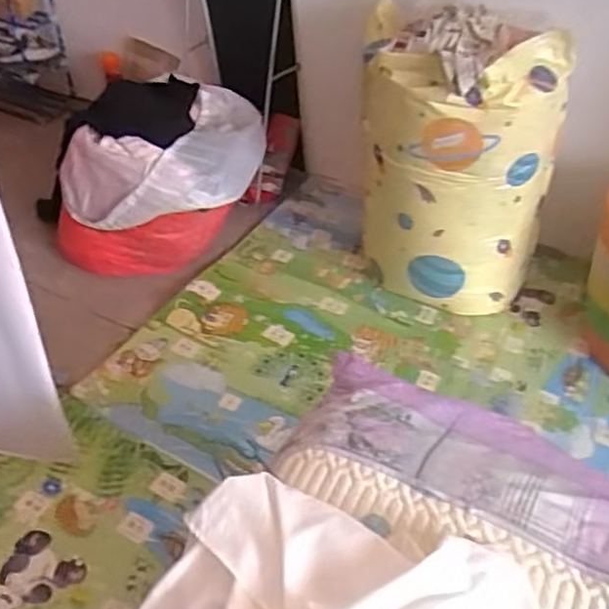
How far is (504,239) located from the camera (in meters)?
1.575

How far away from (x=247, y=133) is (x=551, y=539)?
120.5cm

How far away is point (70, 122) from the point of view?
5.654 feet

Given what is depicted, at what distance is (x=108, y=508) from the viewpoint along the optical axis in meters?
1.346

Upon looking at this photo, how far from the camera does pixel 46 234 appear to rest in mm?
1903

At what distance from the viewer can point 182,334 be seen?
167.8 cm

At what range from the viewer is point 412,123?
1.421m

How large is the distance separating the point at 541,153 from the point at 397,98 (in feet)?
1.082

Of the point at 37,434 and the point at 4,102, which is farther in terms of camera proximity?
the point at 4,102

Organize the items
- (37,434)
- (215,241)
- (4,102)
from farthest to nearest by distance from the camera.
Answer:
(4,102), (215,241), (37,434)

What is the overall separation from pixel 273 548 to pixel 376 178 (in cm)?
96.9

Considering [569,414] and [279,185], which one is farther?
[279,185]

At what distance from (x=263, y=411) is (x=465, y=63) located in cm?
85.3

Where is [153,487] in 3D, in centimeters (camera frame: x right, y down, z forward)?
(-31.4, 38.1, 138.5)

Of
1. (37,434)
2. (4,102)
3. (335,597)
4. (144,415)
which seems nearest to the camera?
(335,597)

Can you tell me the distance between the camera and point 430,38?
4.675ft

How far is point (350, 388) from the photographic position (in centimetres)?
104.6

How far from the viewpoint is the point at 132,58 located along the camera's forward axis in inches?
90.40

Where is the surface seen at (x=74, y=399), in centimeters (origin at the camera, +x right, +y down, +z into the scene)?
(-52.1, 21.6, 150.7)

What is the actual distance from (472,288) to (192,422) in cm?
76.0

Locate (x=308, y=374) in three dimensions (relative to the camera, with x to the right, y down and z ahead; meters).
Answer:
(0.010, 0.167, 1.596)

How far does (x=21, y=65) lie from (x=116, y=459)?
167.9 centimetres

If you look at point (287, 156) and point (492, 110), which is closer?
point (492, 110)
